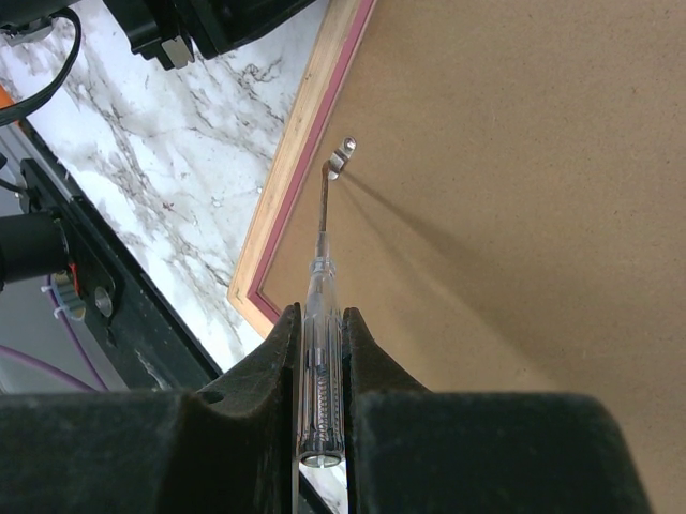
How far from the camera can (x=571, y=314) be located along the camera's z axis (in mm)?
154

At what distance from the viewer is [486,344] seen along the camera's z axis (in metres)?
0.18

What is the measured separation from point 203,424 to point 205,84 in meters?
0.26

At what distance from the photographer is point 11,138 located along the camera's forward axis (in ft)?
1.50

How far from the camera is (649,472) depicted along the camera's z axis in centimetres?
15.1

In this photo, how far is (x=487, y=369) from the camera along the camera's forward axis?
180mm

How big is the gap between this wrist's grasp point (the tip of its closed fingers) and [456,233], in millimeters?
64

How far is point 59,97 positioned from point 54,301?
0.784 ft

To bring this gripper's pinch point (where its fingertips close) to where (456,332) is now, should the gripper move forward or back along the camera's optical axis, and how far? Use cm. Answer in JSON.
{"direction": "forward", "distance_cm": 3.5}

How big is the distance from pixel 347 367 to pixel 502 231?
9.9 centimetres

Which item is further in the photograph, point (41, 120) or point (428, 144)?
point (41, 120)

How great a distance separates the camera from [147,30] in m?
0.13

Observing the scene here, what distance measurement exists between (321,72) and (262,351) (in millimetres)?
132

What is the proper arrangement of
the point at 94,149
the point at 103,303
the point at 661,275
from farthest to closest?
the point at 103,303 > the point at 94,149 > the point at 661,275

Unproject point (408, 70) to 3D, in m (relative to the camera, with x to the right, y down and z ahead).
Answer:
(0.025, -0.076, 0.168)

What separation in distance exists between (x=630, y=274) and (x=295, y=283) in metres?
0.16

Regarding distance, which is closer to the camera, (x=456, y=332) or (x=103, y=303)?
(x=456, y=332)

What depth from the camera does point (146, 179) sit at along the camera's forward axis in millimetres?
320

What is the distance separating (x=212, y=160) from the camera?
0.879 feet

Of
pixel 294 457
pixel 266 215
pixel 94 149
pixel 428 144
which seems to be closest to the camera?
pixel 294 457

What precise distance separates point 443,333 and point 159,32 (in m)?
0.16

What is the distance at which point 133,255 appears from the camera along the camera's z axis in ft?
1.24

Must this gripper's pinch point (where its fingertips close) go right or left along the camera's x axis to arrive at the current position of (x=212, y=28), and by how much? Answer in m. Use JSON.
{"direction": "left", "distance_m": 0.038}

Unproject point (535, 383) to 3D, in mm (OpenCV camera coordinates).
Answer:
(76, 50, 168)

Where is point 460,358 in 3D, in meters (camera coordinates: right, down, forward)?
(0.050, 0.044, 0.186)

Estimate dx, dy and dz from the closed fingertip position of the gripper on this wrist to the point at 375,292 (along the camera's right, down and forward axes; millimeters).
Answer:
(20, -3, 56)

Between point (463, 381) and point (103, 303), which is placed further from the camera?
point (103, 303)
